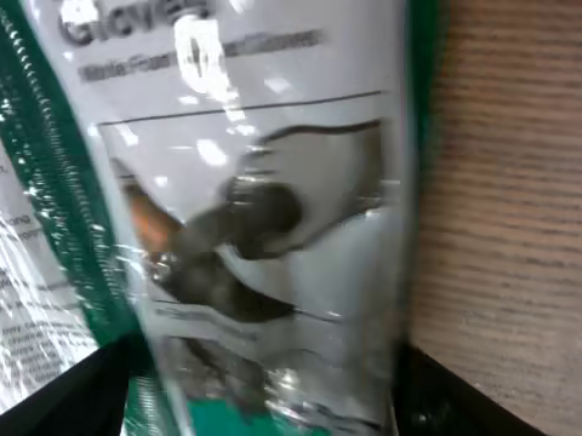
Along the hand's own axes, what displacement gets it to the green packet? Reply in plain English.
2.0 cm to the left, 5.2 cm up and 0.4 cm back, relative to the hand.
